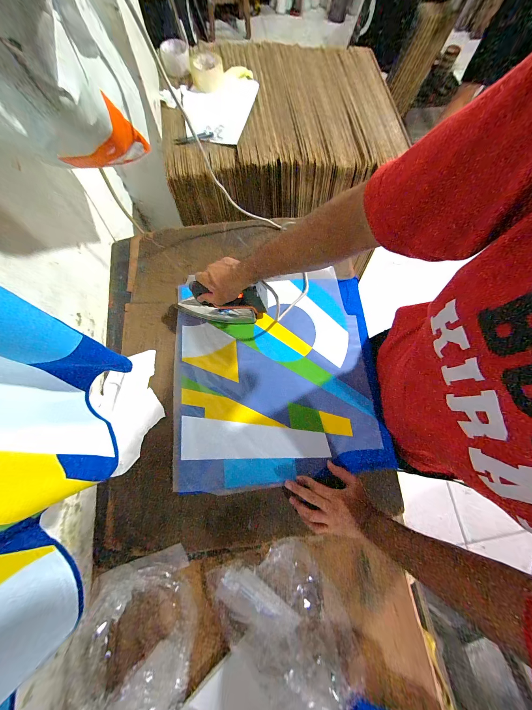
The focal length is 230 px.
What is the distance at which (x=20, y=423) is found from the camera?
0.654ft

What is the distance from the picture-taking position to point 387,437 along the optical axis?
51.1 centimetres

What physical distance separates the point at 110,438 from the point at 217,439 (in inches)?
10.24

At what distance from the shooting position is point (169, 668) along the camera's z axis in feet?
1.23

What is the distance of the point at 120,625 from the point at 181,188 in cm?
101.9

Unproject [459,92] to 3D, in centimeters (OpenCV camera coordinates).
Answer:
(127.7, -173.1, 153.3)

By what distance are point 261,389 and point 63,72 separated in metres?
0.51

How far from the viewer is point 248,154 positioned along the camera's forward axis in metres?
0.69

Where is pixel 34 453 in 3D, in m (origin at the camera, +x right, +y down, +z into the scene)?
(-0.198, 0.084, 0.199)

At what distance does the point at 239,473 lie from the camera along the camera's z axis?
48.3 centimetres

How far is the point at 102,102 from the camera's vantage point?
11.56 inches

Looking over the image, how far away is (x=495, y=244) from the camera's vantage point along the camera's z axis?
0.636 ft

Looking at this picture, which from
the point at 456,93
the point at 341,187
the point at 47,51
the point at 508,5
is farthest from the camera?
the point at 456,93

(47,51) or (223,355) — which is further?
(223,355)

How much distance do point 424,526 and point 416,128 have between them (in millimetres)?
2730

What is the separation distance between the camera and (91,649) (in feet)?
1.18

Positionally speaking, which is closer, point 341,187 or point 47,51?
point 47,51

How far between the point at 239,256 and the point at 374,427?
0.56 meters

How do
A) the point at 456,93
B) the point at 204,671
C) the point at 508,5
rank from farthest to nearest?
the point at 456,93 → the point at 508,5 → the point at 204,671

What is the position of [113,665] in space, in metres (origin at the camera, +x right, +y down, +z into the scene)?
(-0.232, 0.473, 0.354)

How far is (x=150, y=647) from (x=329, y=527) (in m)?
0.35

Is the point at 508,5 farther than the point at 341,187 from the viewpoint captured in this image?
Yes

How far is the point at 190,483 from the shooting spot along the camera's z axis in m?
0.47
